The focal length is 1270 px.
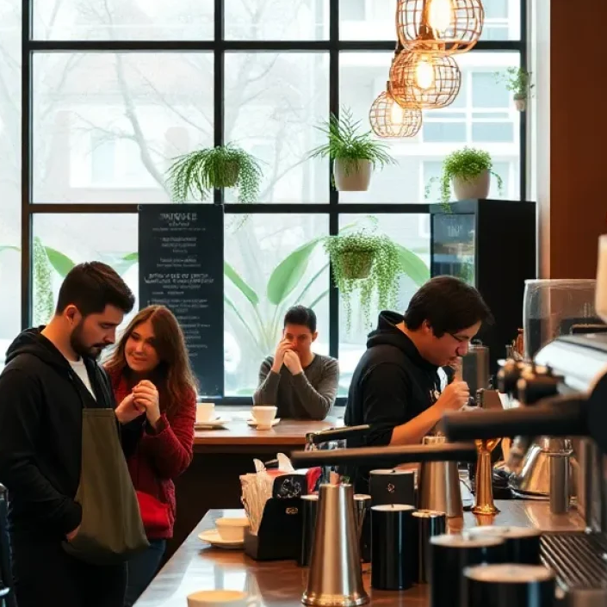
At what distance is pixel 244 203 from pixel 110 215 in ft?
2.84

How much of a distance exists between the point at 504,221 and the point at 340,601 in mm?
5011

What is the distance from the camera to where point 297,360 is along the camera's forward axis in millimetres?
6727

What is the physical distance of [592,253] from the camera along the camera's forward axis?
701cm

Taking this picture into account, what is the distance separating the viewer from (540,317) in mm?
5309

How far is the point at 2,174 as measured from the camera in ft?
26.9

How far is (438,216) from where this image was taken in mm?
7618

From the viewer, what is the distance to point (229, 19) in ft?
26.7

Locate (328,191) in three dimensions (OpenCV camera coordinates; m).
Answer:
(0.16, -0.72, 8.16)

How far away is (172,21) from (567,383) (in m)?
6.70

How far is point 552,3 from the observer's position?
7005mm

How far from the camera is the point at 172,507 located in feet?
13.8

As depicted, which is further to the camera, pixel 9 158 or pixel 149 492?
pixel 9 158

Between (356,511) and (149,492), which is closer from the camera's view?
(356,511)

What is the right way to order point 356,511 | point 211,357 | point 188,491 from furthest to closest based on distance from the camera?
1. point 211,357
2. point 188,491
3. point 356,511

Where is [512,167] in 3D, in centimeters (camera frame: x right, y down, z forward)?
(133, -86, 803)

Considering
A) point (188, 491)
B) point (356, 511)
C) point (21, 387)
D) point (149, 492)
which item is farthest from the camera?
point (188, 491)

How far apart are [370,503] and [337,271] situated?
5046 millimetres

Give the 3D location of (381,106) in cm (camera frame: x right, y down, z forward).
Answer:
(47, -119, 764)

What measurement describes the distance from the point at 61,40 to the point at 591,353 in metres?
6.86

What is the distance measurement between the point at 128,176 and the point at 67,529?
196 inches

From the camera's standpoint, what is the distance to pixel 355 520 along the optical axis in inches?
95.8

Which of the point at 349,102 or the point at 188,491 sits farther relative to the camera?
the point at 349,102
